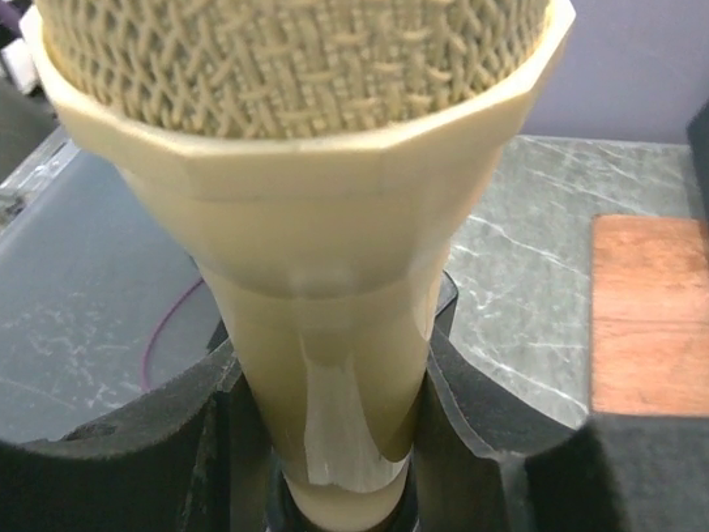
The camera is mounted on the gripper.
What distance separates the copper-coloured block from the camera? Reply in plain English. It's about 487 mm away.
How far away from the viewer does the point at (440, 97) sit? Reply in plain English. Maybe 55 mm.
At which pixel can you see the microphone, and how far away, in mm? (325, 232), 62 mm
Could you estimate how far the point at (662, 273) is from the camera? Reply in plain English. Somewhere near 513 mm.
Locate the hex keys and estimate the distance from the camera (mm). I don't see the hex keys anywhere in the frame.
